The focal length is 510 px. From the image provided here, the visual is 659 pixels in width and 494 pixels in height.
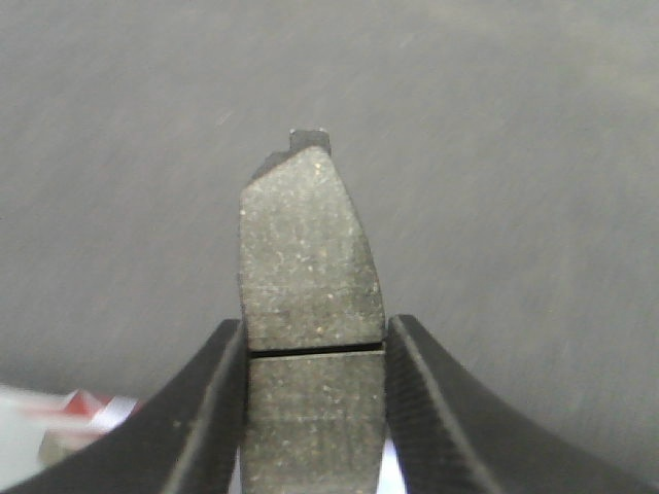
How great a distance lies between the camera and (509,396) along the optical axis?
12.32 inches

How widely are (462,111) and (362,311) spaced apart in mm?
331

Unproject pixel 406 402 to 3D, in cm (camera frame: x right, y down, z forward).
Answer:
(1.8, 3.6, 10.1)

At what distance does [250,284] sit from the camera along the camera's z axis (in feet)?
0.393

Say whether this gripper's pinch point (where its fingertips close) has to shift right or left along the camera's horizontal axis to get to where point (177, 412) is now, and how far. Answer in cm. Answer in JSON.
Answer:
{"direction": "left", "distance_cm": 2.1}

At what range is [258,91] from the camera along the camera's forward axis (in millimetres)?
414

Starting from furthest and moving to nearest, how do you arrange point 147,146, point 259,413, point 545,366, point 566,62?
point 566,62, point 147,146, point 545,366, point 259,413

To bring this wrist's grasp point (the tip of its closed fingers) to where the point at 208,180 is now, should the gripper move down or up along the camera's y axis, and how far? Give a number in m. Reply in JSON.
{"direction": "up", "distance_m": 0.061}

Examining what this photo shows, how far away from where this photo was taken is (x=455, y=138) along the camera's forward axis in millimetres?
398

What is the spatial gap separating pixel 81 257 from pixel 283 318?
0.269m

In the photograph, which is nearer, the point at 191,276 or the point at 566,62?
the point at 191,276

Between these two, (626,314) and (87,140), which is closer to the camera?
(626,314)

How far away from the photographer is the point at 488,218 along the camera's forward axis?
1.197ft

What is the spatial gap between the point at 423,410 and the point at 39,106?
1.333ft

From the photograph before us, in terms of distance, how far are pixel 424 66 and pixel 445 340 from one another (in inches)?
9.27

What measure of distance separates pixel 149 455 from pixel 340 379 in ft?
0.185

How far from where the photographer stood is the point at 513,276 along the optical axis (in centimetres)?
34.5

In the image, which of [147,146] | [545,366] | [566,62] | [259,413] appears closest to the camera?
[259,413]

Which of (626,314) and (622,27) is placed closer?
(626,314)

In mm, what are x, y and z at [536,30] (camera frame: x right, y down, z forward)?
(198, -172, 458)

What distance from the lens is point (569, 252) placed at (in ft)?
1.164

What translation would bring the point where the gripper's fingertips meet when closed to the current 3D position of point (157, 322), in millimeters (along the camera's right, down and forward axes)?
(-102, 34, 206)

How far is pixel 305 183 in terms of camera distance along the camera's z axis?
0.413ft

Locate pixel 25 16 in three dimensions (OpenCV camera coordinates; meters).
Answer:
(-0.250, -0.177, 0.442)

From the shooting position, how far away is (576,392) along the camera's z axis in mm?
314

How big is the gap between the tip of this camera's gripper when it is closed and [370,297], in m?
0.018

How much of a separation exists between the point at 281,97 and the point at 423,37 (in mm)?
143
